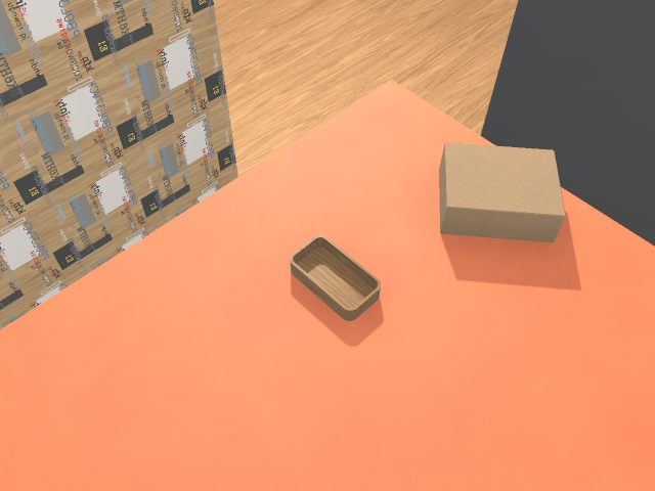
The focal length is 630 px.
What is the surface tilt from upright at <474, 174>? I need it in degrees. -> 90
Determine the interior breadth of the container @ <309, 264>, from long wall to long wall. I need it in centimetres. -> 3.7
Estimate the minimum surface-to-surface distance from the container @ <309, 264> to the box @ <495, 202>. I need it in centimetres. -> 8.7
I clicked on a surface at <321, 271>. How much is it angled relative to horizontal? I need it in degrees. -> 0
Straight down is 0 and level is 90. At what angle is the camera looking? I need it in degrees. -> 37
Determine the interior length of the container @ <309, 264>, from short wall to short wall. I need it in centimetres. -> 7.2
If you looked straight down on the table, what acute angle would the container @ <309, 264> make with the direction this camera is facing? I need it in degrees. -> 46
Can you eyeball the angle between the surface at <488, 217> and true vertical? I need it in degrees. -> 0
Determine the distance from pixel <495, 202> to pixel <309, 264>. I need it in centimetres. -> 17.3
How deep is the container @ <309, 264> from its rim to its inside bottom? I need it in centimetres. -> 1.4
